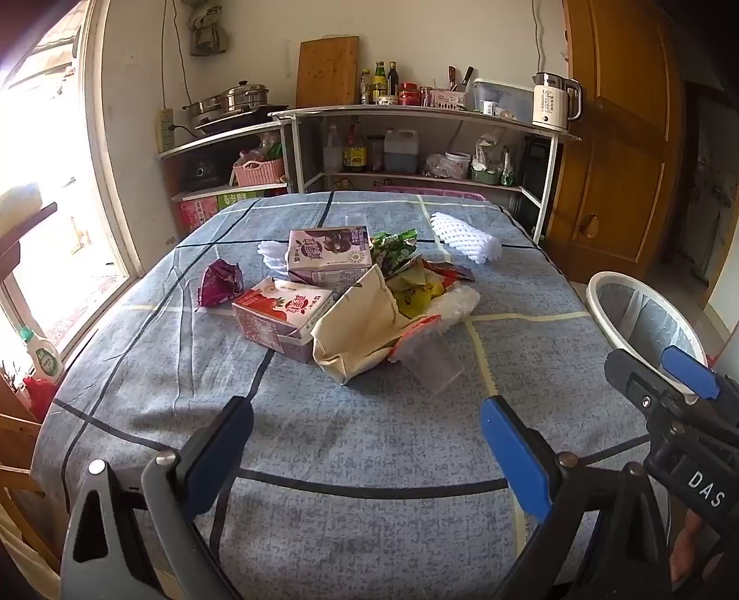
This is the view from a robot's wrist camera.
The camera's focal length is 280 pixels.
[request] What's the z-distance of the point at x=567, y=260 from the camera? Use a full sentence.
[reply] The range from the camera to the point at x=567, y=260 is 45.4 in.
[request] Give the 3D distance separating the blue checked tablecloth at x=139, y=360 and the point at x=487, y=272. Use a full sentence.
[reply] The direct distance between the blue checked tablecloth at x=139, y=360 and the point at x=487, y=272 works out to 15.0 in.
